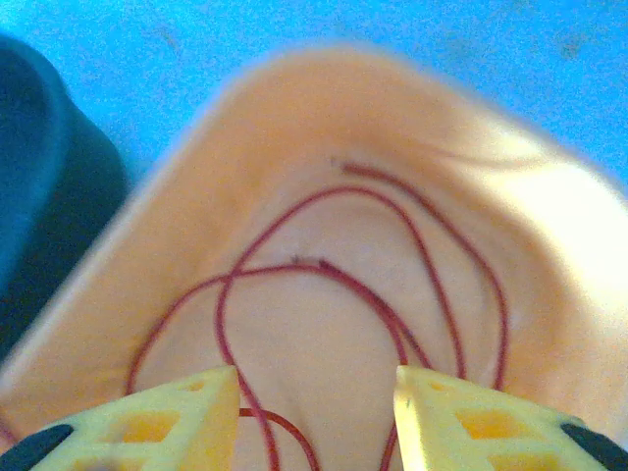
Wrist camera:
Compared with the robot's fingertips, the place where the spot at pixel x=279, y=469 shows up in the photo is lower.
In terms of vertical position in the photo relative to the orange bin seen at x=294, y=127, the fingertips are further down.
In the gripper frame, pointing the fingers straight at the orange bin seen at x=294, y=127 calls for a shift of 1 centimeter left and 4 centimeters up.
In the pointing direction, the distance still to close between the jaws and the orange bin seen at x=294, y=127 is 11 centimeters.
